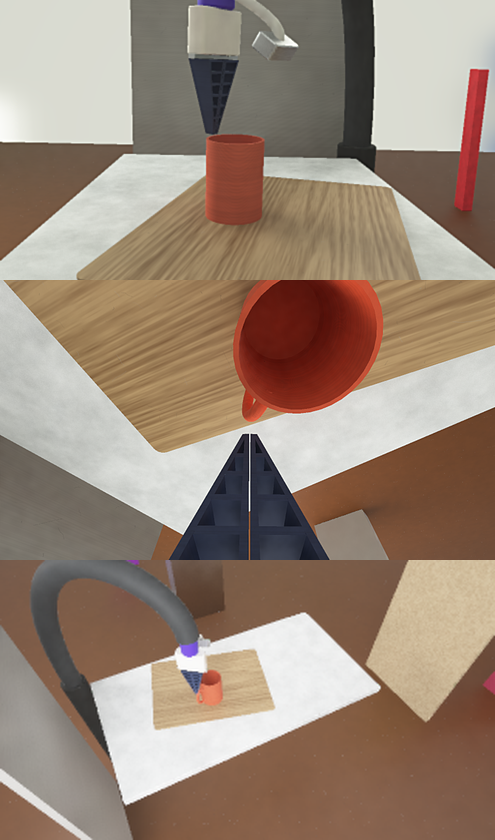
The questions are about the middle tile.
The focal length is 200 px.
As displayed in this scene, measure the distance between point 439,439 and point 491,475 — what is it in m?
0.641

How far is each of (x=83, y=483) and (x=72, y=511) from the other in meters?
0.058

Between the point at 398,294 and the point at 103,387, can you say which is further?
the point at 103,387

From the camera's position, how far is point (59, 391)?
24.3cm

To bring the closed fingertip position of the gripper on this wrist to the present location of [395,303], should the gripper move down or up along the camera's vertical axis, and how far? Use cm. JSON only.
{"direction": "up", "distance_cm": 12.3}

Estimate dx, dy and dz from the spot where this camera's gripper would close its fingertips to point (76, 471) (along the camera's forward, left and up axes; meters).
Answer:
(0.175, 0.276, -0.067)

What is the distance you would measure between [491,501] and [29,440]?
2734mm

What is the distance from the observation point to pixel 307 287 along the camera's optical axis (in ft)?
0.576

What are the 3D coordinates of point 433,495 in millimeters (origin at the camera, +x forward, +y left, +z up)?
(1599, -1478, -599)

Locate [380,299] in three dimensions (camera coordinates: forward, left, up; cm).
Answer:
(18.3, -12.1, 10.9)

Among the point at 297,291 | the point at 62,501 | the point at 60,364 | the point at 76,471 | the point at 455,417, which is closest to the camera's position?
the point at 297,291

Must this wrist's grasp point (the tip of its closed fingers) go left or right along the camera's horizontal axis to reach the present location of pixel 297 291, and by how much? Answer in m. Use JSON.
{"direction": "right", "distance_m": 0.042}

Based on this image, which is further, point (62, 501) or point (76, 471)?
point (62, 501)

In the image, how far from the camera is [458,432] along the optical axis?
124.9 cm

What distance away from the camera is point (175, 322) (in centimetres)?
19.6

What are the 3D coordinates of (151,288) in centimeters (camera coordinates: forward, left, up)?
(18.1, 8.6, 11.7)

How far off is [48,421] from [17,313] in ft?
0.442

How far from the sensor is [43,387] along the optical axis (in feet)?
0.787

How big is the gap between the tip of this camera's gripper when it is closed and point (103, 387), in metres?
0.199

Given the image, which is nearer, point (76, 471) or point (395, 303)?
point (395, 303)

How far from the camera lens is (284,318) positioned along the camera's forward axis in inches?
7.44

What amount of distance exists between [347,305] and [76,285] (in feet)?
0.744

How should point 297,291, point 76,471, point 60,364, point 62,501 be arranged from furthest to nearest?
point 62,501, point 76,471, point 60,364, point 297,291

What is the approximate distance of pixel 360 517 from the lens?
1.675m

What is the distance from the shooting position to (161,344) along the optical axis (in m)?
0.208

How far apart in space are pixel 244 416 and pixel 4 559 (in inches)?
18.33

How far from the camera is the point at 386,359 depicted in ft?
0.700
